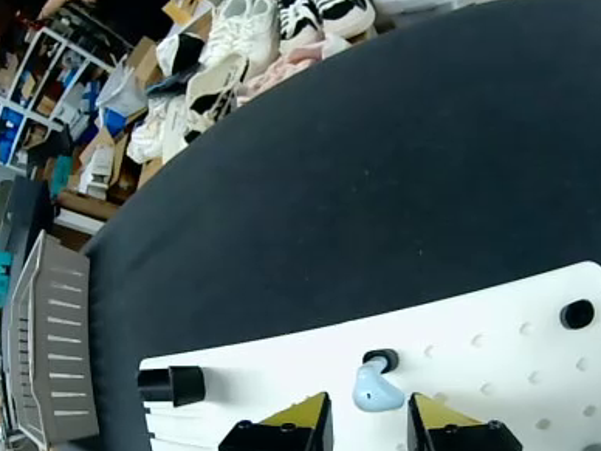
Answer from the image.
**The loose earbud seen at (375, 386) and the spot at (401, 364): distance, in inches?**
Best guess: 1.3 in.

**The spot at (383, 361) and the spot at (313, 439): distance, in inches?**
Best guess: 1.9 in.

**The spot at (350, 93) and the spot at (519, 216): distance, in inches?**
Best guess: 5.0 in.

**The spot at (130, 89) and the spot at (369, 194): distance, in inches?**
Best guess: 70.7 in.

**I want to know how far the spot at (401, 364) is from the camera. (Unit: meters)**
The spot at (401, 364) sits about 0.120 m away.

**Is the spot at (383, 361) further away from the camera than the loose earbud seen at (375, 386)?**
Yes.

